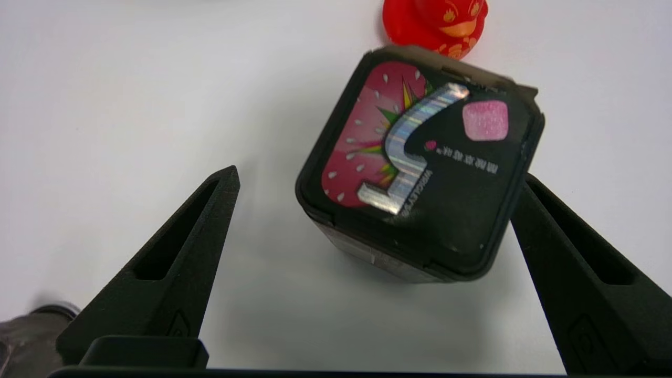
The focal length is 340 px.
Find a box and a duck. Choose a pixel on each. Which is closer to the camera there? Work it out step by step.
Box: at (420, 179), depth ~ 6.9 cm
Duck: at (436, 23), depth ~ 13.9 cm
Comparison: 6.9 < 13.9
Closer: box
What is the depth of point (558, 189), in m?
0.15
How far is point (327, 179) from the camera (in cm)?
7.0
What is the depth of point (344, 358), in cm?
13.4
